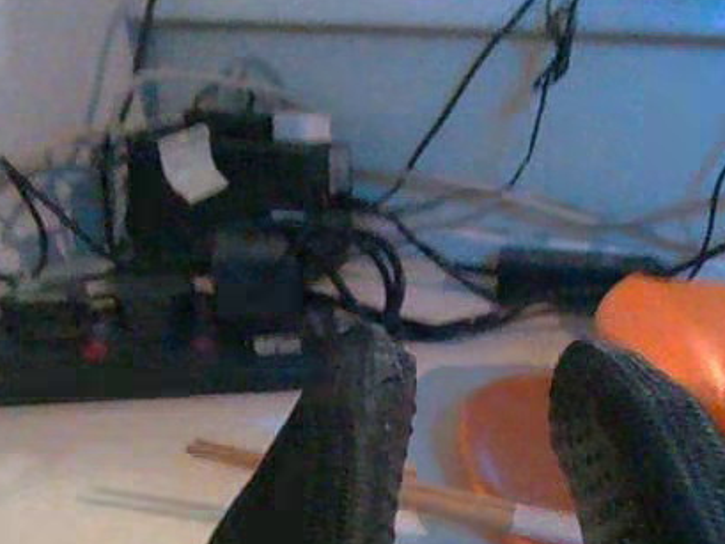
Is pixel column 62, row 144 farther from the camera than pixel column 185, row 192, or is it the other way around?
Pixel column 62, row 144 is further away.
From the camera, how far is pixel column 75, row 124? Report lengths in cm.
Depth: 62.8cm.
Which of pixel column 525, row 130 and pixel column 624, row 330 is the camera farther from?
Probably pixel column 525, row 130.
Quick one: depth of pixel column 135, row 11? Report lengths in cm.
Roughly 67.5cm.
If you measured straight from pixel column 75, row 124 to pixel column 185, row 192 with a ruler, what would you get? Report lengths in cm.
They're about 16.4cm apart.
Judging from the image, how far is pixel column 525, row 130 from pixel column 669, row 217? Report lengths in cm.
~13.4cm
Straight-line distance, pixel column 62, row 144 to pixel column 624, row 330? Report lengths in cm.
Best guess: 48.3cm.
